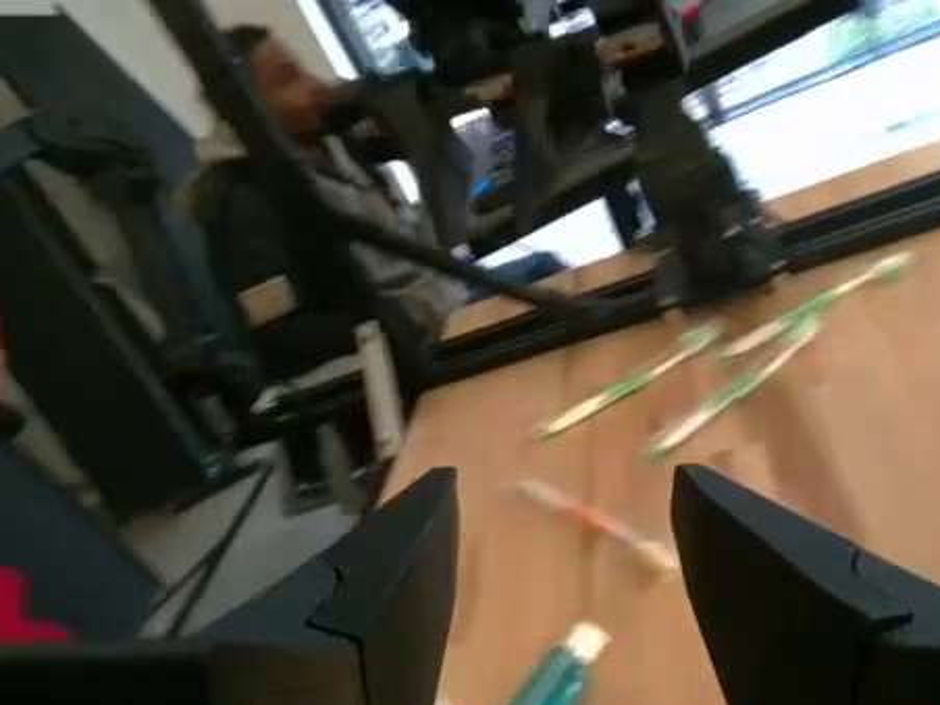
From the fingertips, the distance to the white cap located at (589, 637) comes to 347 mm.
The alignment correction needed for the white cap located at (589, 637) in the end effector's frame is 38 mm to the right and 247 mm down.
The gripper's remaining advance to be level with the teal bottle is 208 mm.
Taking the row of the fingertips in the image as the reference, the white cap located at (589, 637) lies below it.
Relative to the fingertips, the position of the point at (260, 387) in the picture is higher.
